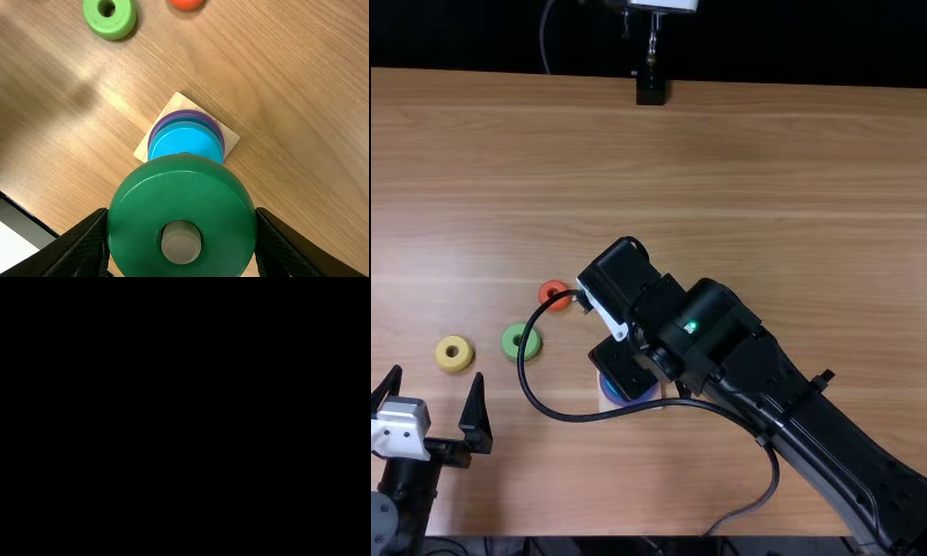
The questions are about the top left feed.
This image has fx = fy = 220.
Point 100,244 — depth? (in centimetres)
approx. 8.5 cm

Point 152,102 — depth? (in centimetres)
approx. 25.2 cm

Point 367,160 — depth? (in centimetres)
approx. 26.0 cm

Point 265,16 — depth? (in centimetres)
approx. 23.4 cm

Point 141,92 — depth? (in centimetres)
approx. 25.0 cm

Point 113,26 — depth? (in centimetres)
approx. 22.0 cm

